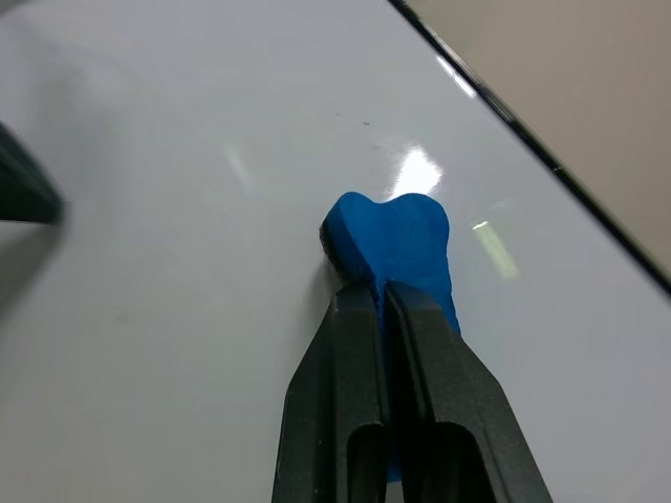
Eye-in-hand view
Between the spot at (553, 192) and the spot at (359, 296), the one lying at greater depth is the spot at (553, 192).
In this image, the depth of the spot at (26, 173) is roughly 114 millimetres.
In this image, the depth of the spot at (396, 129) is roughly 143 millimetres.
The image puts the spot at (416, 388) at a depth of 64 millimetres.
